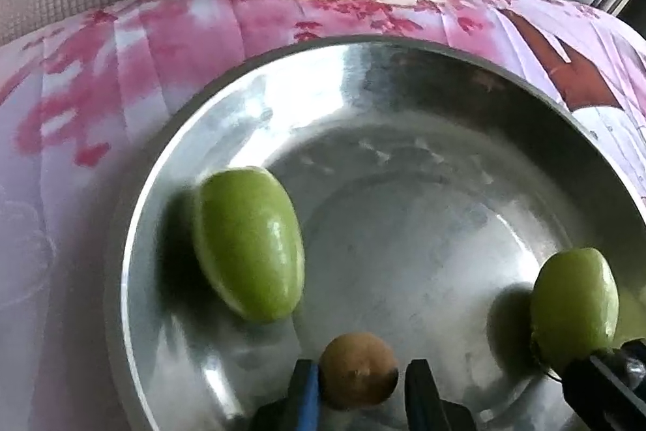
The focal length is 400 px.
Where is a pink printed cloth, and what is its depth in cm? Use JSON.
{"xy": [35, 162], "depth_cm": 13.8}
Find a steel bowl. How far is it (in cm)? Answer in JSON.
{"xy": [146, 240], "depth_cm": 12.0}
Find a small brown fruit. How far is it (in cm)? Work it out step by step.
Position in the image: (359, 371)
Endpoints: (355, 333), (362, 408)
Size in pixels = √((362 − 355)² + (408 − 333)²) = 75 px
Physical size ≈ 2.3 cm
Depth = focal length × physical size ÷ size in pixels = 400 × 2.3 ÷ 75 = 12.3 cm
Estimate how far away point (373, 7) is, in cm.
22.5
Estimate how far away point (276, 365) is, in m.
0.139
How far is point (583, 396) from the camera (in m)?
0.113
